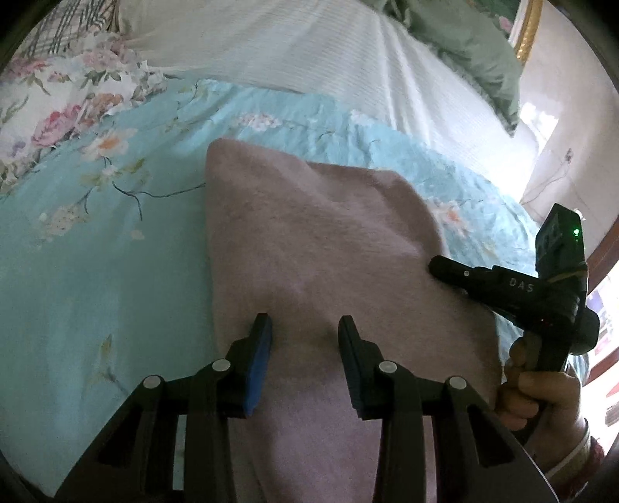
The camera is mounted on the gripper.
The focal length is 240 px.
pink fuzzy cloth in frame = true
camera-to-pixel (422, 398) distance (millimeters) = 63
